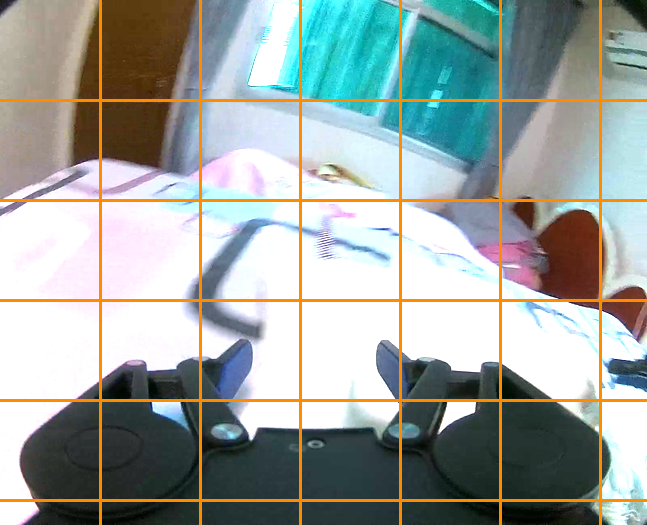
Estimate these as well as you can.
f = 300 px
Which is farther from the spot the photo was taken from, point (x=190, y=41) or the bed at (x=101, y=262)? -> point (x=190, y=41)
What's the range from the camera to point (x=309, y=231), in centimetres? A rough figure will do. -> approx. 48 cm
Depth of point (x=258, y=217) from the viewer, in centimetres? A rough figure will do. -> approx. 46 cm
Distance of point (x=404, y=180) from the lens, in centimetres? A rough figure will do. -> approx. 181 cm
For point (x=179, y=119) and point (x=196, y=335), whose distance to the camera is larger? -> point (x=179, y=119)
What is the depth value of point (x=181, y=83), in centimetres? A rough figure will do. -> approx. 133 cm
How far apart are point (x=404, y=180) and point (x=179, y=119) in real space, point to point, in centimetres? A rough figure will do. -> approx. 142 cm
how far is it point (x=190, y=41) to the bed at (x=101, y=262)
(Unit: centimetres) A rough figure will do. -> approx. 167 cm
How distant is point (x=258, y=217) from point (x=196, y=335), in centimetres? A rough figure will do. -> approx. 26 cm
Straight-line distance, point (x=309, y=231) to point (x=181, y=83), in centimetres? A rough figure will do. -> approx. 155 cm
